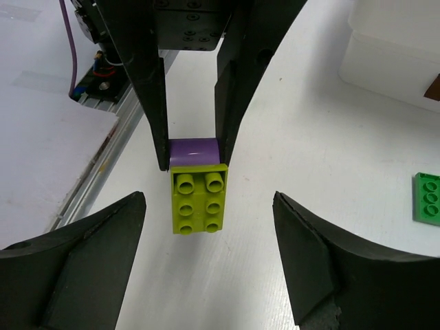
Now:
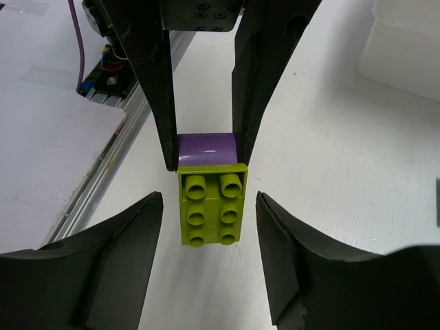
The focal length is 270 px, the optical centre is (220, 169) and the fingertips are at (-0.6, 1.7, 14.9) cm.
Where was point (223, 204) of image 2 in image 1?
[208, 198]
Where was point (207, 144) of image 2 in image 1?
[194, 147]
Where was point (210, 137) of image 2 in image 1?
[197, 142]
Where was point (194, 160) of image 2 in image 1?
[183, 161]
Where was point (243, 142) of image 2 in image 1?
[224, 146]
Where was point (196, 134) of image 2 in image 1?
[185, 139]
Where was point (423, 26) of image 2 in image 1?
[394, 38]
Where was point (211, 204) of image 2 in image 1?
[198, 197]
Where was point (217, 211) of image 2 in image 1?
[203, 204]
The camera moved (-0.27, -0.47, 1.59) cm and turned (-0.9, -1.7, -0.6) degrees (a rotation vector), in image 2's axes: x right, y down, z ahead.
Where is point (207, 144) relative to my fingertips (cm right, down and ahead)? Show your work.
Same point in image 1: (194, 147)
Lens distortion: small
Without the rotation = (194, 147) rotated by (0.9, 1.7, 0.6) degrees = (202, 143)
Shift in x = 202 - 207 = -5 px, too small to triangulate
Estimated depth: about 14.2 cm
Right of the camera = (x - centre x) * depth / focal length = (207 - 220) * 14.2 / 270 = -0.7 cm
Down from the camera = (y - centre y) * depth / focal length = (144 - 169) * 14.2 / 270 = -1.3 cm
From the fingertips = (right, down, depth) - fingertips = (-0.7, -1.3, 14.2) - (-0.6, 1.7, 14.9) = (-0.1, -3.0, -0.7) cm
Between the fingers? no
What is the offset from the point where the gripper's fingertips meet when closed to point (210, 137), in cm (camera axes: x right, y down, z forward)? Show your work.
Same point in image 1: (197, 142)
Lens distortion: small
Without the rotation = (197, 142) rotated by (0.9, 1.7, 0.6) degrees = (205, 138)
Shift in x = 205 - 210 = -5 px, too small to triangulate
Estimated depth: about 14.5 cm
Right of the camera = (x - centre x) * depth / focal length = (210 - 220) * 14.5 / 270 = -0.5 cm
Down from the camera = (y - centre y) * depth / focal length = (137 - 169) * 14.5 / 270 = -1.7 cm
From the fingertips = (right, down, depth) - fingertips = (-0.5, -1.7, 14.5) - (-0.6, 1.7, 14.9) = (0.1, -3.4, -0.4) cm
Between the fingers? no
